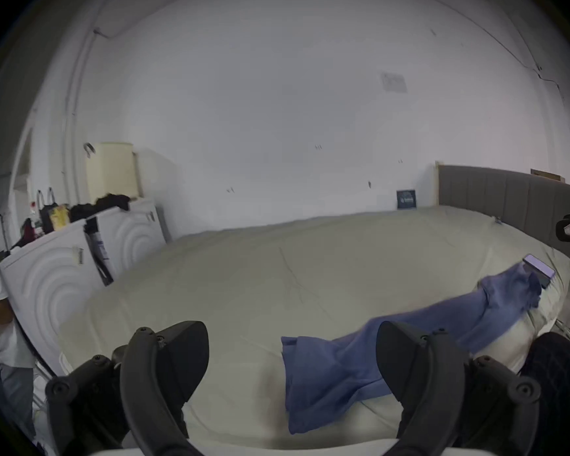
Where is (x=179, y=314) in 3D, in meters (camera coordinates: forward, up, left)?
(0.417, -0.228, 0.286)

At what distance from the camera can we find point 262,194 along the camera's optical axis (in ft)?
4.174

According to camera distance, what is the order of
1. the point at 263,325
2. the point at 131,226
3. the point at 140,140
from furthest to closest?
the point at 140,140 > the point at 131,226 > the point at 263,325

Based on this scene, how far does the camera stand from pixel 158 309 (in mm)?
437

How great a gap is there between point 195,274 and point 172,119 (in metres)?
1.253

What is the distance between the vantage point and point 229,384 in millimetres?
226

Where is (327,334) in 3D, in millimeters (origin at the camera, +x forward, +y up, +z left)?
(314, -204, -80)

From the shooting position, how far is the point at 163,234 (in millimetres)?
1394

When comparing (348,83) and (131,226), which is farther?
(348,83)

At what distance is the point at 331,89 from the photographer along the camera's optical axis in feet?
3.418

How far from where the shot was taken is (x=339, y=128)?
1.122 metres

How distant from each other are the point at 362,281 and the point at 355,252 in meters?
0.180

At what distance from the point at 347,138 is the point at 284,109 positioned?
1.547 ft

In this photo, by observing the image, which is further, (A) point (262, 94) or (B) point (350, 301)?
(A) point (262, 94)

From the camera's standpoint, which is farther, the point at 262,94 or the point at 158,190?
the point at 158,190

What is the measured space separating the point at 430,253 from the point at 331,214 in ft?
2.678

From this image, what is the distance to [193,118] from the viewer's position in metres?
1.128

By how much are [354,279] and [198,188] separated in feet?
4.069

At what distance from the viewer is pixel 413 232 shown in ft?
2.280

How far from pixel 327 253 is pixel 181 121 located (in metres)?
1.387

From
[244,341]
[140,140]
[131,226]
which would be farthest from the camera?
[140,140]

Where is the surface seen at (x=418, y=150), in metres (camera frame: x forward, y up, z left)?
(1.115, 0.616, -1.016)

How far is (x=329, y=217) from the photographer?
3.804 ft
